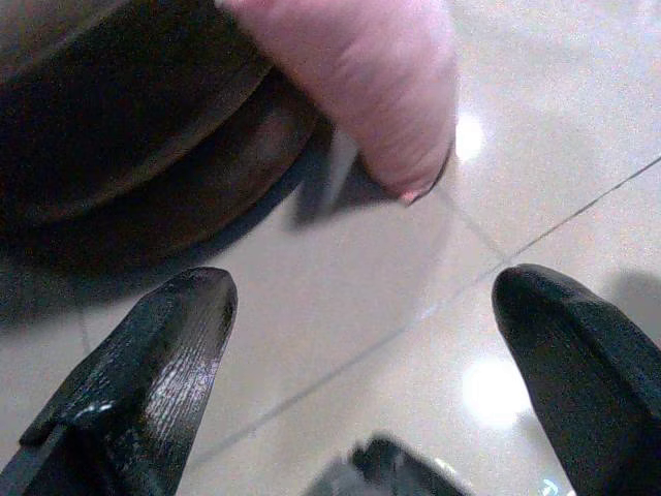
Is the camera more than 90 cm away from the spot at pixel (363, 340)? No.
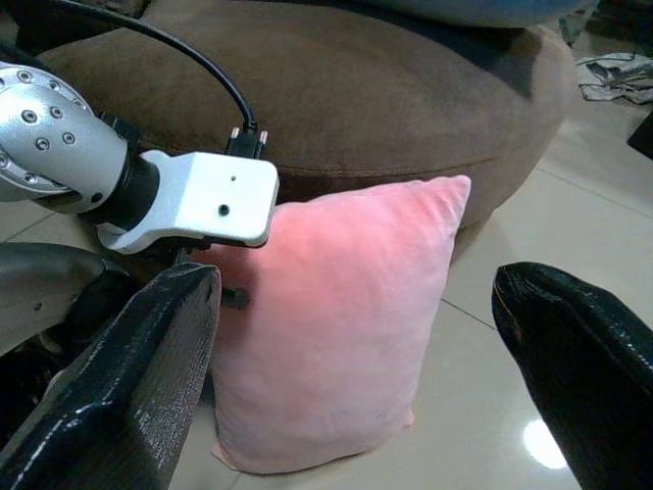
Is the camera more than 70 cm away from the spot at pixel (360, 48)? No.
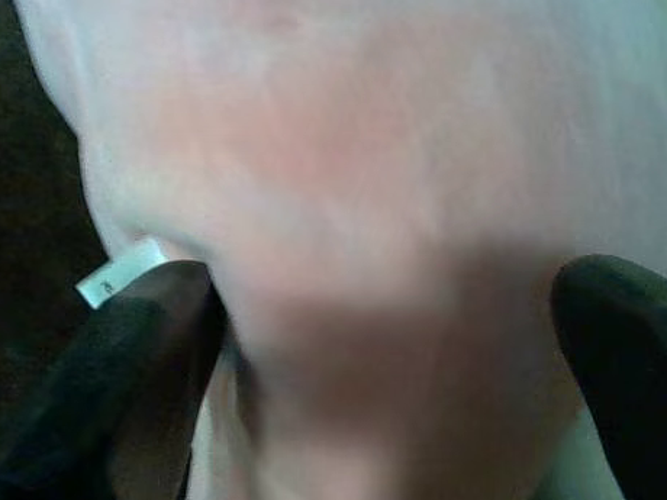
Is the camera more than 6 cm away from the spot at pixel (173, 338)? Yes.
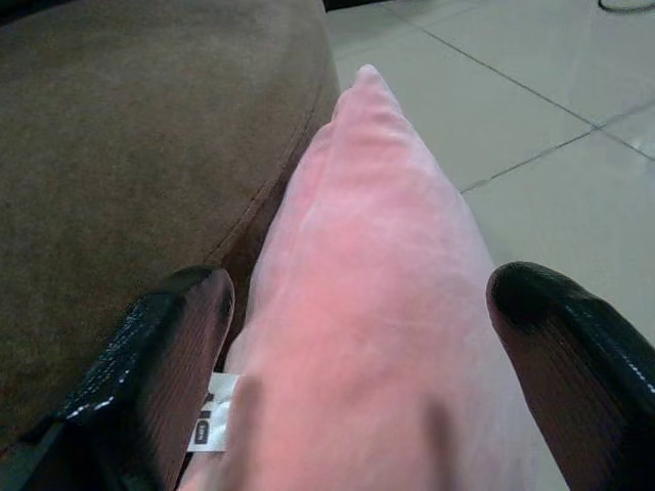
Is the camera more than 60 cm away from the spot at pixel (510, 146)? Yes.
